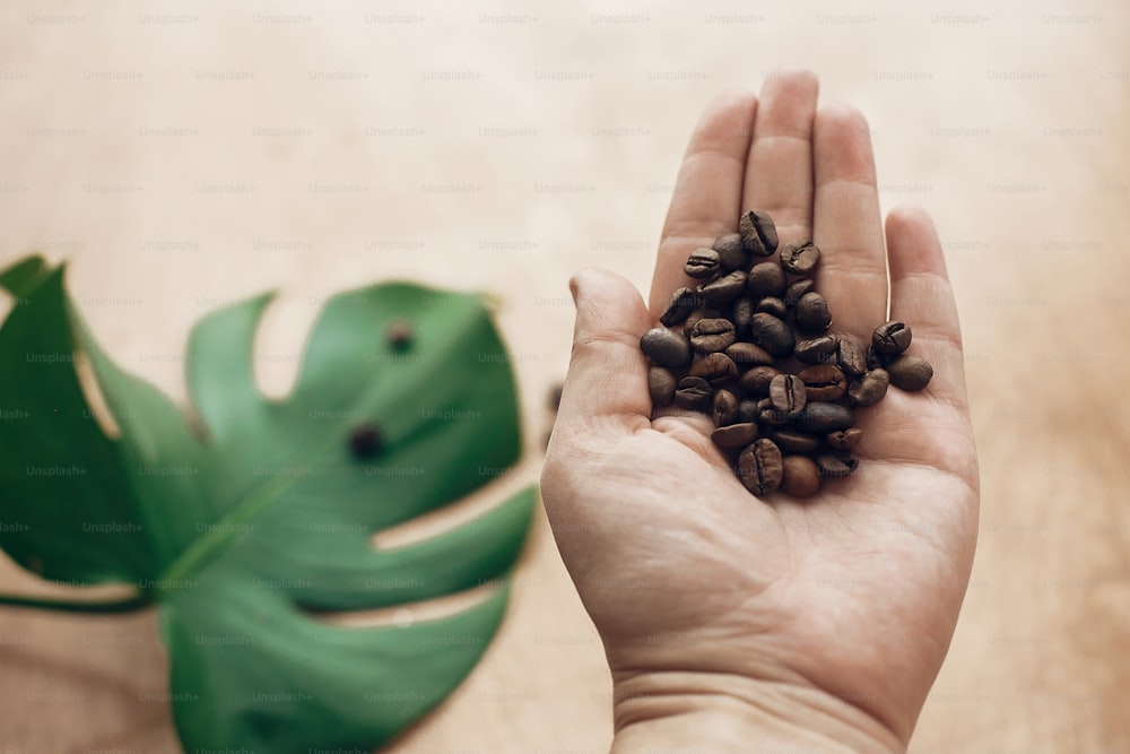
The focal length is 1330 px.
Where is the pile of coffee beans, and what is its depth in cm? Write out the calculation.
Position in the image: (773, 362)
Opposite edges: (687, 258), (857, 466)
Span in pixels = sqrt((857 - 687)^2 + (466 - 258)^2) = 269 px
Real span ≈ 5.3 cm
Depth = focal length * real span / span in pixels = 1330 * 5.3 / 269 = 26.2 cm
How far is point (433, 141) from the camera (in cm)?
36.9
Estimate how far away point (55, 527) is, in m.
0.29
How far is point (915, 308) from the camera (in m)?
0.27
